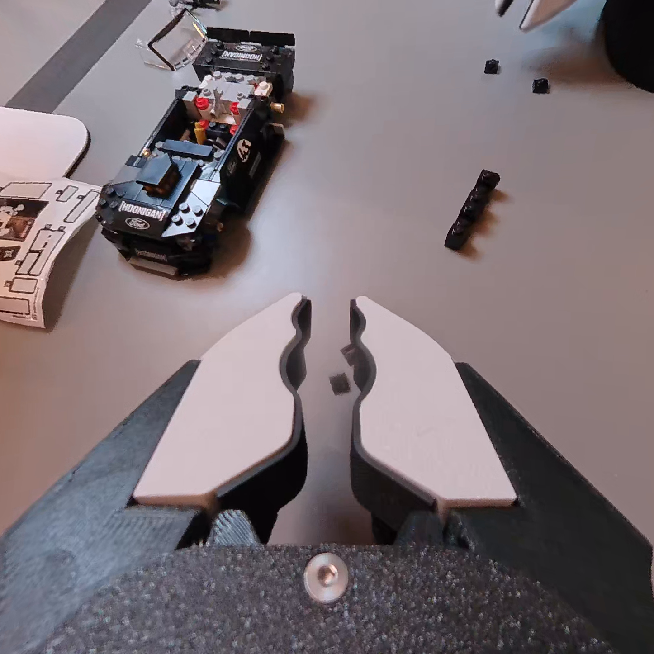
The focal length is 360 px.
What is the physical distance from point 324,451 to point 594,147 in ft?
0.742

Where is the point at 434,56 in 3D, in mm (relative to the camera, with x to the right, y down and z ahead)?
(76, -189, 253)

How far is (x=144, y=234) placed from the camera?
0.193 metres

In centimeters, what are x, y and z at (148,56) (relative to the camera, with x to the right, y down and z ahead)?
(-14.2, -21.6, 29.4)

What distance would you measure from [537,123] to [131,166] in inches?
9.54

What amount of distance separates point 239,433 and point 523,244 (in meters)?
0.179

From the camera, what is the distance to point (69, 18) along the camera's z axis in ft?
1.099

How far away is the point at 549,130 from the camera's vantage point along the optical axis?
21.6 cm

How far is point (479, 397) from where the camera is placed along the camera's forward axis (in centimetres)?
8.4

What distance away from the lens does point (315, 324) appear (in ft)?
0.619

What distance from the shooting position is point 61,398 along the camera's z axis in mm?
191

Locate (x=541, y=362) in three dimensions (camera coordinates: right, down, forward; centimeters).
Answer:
(9.9, 1.6, 16.6)

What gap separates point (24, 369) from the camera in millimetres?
201

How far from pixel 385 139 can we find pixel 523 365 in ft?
0.525

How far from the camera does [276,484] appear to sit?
2.75 inches

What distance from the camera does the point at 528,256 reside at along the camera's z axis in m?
0.187

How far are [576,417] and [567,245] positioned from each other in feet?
0.289

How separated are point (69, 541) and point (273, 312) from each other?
2.86 inches
